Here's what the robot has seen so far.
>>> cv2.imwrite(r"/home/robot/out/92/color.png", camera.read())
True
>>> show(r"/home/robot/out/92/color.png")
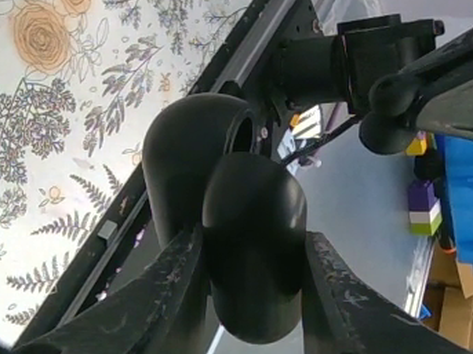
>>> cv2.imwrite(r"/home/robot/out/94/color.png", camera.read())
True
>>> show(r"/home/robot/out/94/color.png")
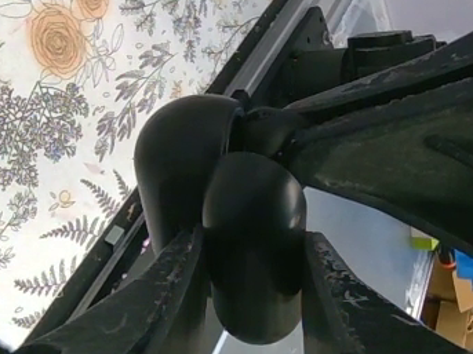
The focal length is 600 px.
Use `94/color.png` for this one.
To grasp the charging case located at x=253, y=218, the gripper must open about 0.8 in.
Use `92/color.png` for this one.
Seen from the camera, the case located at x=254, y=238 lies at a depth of 4.9 in.
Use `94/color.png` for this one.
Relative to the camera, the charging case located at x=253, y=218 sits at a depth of 4.9 in.
